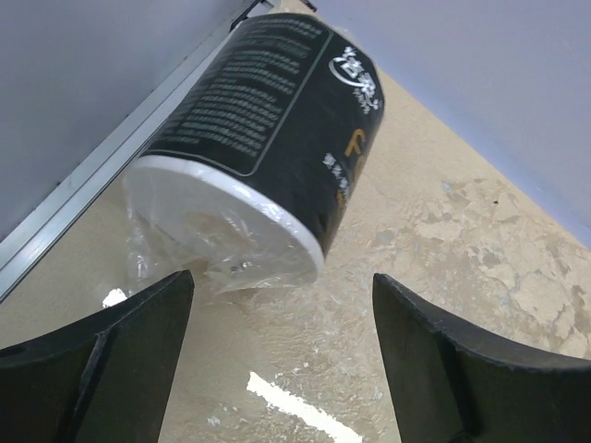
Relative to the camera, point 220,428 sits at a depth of 19.3 cm.
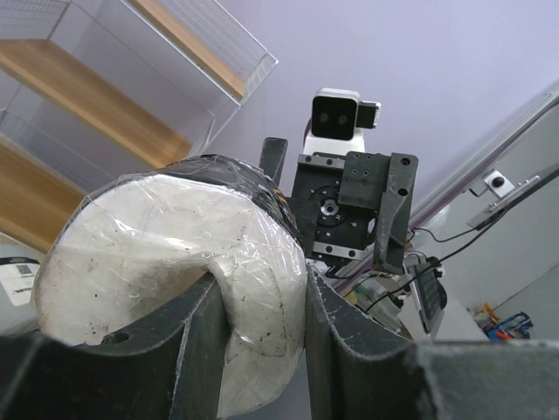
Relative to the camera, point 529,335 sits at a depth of 241.1 cm.
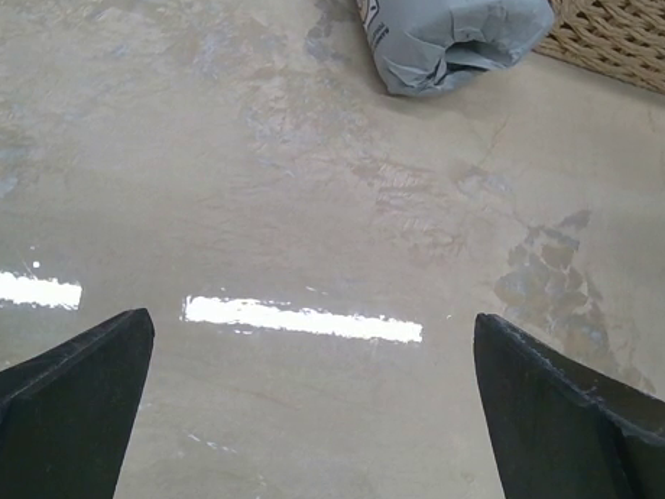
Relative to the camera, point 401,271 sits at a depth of 36.8 cm.
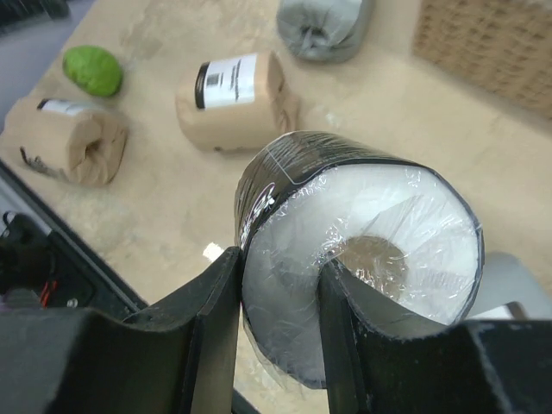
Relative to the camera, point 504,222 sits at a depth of 37.0 cm.
